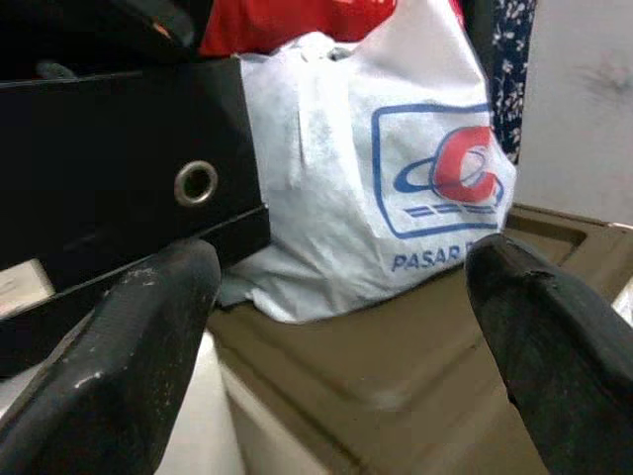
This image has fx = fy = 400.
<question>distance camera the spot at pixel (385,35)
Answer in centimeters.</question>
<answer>30.1</answer>
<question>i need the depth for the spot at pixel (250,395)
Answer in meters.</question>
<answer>0.236</answer>
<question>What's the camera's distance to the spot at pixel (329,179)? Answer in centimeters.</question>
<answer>27.5</answer>
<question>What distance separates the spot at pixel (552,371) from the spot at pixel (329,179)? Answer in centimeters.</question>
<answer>22.0</answer>
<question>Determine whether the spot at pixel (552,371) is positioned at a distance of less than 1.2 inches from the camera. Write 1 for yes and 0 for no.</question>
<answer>0</answer>
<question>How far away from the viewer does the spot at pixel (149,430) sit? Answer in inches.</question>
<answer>2.6</answer>
